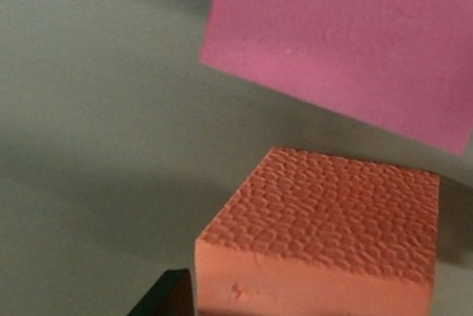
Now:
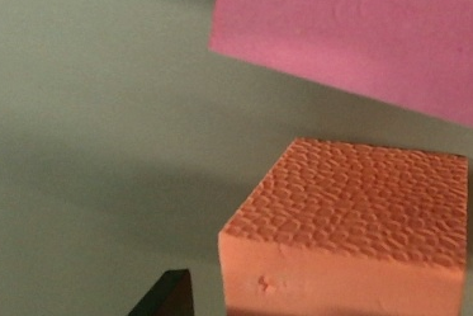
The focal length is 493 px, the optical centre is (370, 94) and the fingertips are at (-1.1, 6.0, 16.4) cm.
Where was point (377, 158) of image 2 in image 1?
[352, 171]
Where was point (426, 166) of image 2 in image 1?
[400, 182]
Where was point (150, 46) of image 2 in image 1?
[132, 47]
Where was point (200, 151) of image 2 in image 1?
[176, 154]
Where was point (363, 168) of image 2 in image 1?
[338, 180]
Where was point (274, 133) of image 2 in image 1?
[252, 141]
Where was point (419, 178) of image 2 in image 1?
[392, 193]
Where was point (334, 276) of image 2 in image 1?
[308, 286]
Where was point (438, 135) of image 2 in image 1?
[412, 152]
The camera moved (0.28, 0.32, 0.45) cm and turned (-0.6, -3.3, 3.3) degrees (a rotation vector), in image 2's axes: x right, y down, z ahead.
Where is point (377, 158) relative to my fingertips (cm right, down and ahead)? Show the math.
In image 1: (352, 171)
Lens distortion: small
With the camera's turn undone = (352, 171) rotated by (0.6, 3.3, -3.3) degrees = (385, 166)
Disparity in x = 385 − 377 = 8 px, too small to triangulate
Depth by eye ≈ 15.6 cm
Right of the camera = (x − centre x) × depth ÷ focal length = (377 − 370) × 15.6 ÷ 493 = 0.2 cm
Down from the camera = (y − centre y) × depth ÷ focal length = (158 − 94) × 15.6 ÷ 493 = 2.0 cm
Offset = (right, down, depth) − fingertips = (0.2, 2.0, 15.6) − (-1.1, 6.0, 16.4) = (1.3, -4.0, -0.8) cm
Is that point where the fingertips would close? no
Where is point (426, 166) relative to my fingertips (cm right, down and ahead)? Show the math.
In image 1: (400, 182)
Lens distortion: small
With the camera's turn undone = (400, 182) rotated by (0.6, 3.3, -3.3) degrees = (433, 174)
Disparity in y = 174 − 166 = 8 px, too small to triangulate
Depth by eye ≈ 15.1 cm
Right of the camera = (x − centre x) × depth ÷ focal length = (426 − 370) × 15.1 ÷ 493 = 1.7 cm
Down from the camera = (y − centre y) × depth ÷ focal length = (166 − 94) × 15.1 ÷ 493 = 2.2 cm
Offset = (right, down, depth) − fingertips = (1.7, 2.2, 15.1) − (-1.1, 6.0, 16.4) = (2.8, -3.8, -1.3) cm
Is that point where the fingertips would close? no
